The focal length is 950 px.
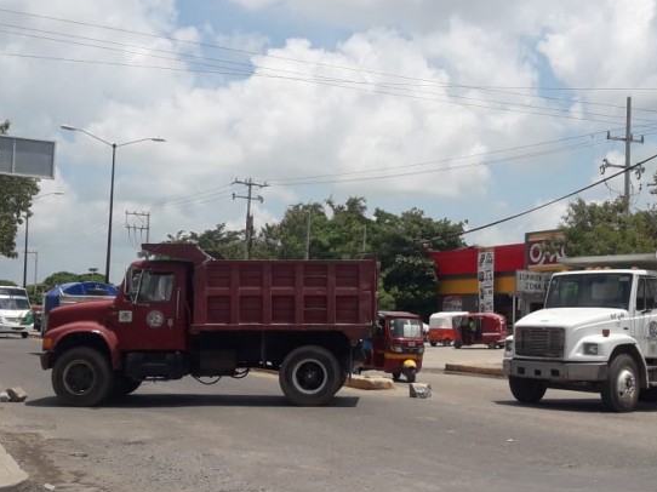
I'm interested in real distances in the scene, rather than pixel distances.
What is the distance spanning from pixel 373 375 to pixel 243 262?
10736mm

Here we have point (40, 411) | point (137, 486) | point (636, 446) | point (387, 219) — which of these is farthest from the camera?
point (387, 219)

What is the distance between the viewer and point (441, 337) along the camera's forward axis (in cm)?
5299

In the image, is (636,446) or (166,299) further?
(166,299)

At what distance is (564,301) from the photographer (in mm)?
17419

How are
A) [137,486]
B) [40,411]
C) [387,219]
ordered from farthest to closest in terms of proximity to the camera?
1. [387,219]
2. [40,411]
3. [137,486]

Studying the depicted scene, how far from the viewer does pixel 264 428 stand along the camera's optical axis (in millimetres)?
13214

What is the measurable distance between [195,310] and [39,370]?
1156 cm

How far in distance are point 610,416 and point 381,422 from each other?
14.0ft

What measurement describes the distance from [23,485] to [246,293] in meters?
7.69

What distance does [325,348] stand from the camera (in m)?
16.3

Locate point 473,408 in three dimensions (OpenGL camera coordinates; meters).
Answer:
(2.50, -2.82, -16.29)

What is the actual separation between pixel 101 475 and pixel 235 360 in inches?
274

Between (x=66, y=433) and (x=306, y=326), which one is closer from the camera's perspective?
(x=66, y=433)

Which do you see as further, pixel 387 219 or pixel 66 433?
pixel 387 219

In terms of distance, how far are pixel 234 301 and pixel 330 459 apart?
6.01 meters

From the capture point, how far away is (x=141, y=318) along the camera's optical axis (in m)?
16.2

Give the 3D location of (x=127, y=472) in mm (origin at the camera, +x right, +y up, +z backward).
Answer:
(-2028, -2290, -9704)

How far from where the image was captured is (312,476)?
931cm

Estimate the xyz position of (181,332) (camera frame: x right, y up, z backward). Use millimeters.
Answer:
(-2482, -1468, -16235)

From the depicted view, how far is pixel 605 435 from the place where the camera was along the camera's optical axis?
41.7 feet

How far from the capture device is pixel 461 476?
9.28m

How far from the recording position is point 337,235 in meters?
74.7
